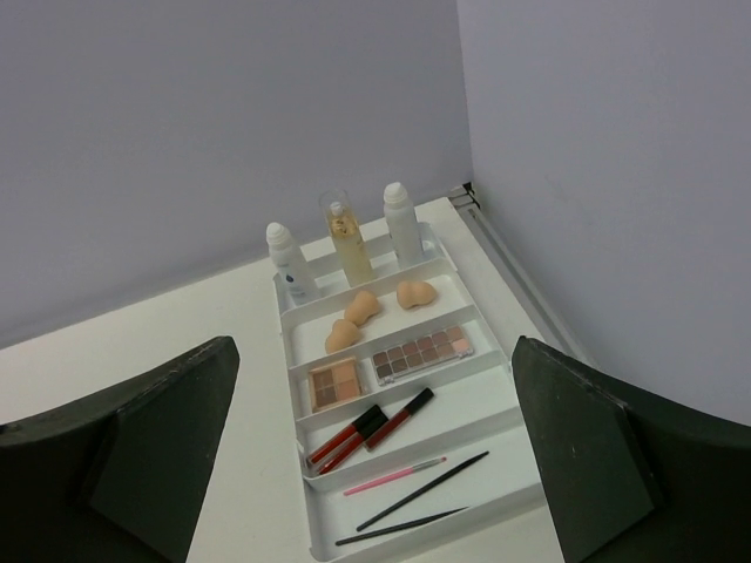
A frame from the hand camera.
How far are the tips of the gripper jaws from the pink brush near (394,475)? Roughly is fine. Around 406 millimetres.
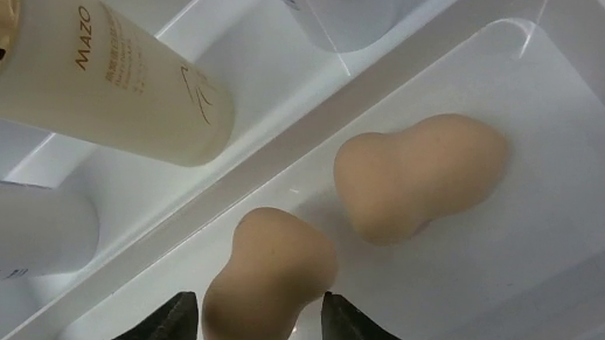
How far are the tips of the gripper jaws from the white tray near (390,71)? Roughly is fine. Around 92 millimetres.
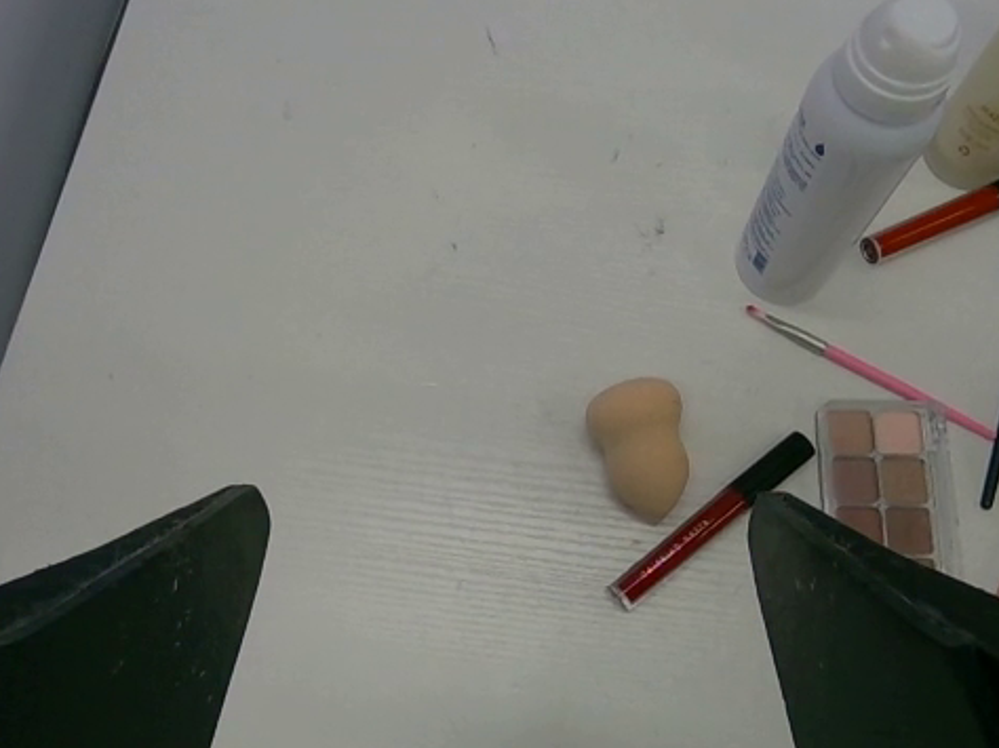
How far are the tips of the gripper jaws from the white bottle near (846,152)? Roughly is fine. Around 183 millimetres.
